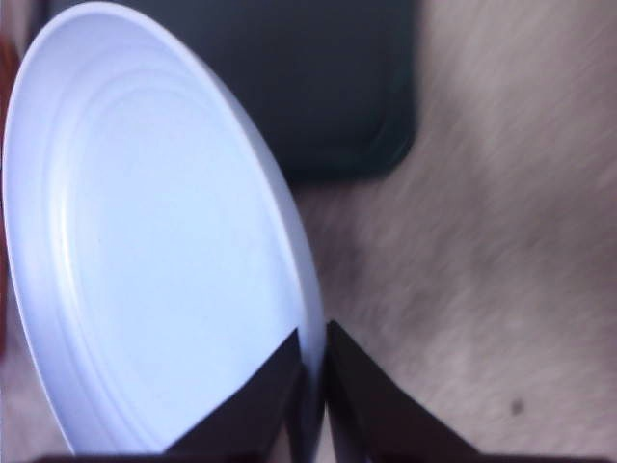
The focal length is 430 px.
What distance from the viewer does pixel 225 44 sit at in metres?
0.228

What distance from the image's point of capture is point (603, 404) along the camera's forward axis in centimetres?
14.9

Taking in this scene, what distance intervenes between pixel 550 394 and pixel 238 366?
111 mm

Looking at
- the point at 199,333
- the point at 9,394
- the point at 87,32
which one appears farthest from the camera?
the point at 9,394

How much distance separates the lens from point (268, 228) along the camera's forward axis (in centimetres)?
12.8

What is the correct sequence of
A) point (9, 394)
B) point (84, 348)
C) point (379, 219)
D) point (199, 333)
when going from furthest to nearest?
point (9, 394)
point (84, 348)
point (379, 219)
point (199, 333)

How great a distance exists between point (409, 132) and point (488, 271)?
2.53 inches

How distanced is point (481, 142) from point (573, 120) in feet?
0.104

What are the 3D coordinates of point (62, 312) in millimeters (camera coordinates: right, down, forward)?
(-130, 42, 224)

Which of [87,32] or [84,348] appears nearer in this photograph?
[87,32]

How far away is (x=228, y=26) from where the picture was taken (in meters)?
0.228

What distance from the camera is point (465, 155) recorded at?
176 millimetres

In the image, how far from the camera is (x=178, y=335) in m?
0.178

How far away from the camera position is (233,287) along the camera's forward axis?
14.6cm

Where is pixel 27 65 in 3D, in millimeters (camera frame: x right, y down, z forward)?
(-111, -64, 168)

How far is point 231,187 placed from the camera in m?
0.136

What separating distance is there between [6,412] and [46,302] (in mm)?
128

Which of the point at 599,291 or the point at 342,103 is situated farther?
the point at 342,103

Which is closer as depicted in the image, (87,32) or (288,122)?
(87,32)

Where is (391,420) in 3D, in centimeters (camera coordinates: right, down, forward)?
(1.3, 3.2, 7.4)

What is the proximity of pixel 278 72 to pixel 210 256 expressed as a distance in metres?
0.106

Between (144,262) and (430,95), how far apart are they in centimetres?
14.1

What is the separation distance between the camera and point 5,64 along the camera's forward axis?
1.001 ft
